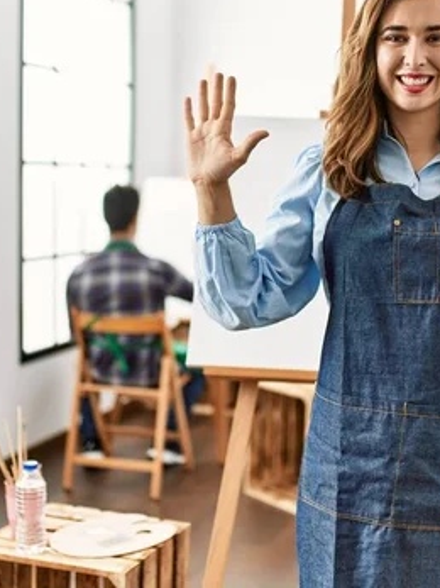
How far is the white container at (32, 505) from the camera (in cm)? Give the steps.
Opposite edges: (31, 459), (29, 551)
True size ≈ 21.5 cm
Apparent size = √((31 - 29)² + (551 - 459)²) = 92 px
Focal length ≈ 1050 px
Distance = focal length · true size / apparent size = 1050 · 21.5 / 92 = 245.4 cm
